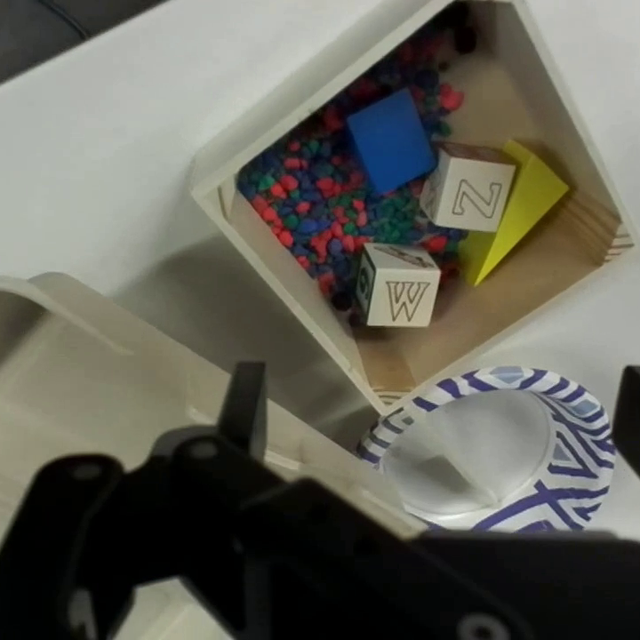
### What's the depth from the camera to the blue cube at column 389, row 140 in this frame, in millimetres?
273 millimetres

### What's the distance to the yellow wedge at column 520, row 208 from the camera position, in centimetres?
28.5 centimetres

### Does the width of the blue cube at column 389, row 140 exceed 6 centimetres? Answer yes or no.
no

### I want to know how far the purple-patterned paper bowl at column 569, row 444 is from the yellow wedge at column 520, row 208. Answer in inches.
6.2 inches

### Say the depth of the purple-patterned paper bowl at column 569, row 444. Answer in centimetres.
37.0 centimetres

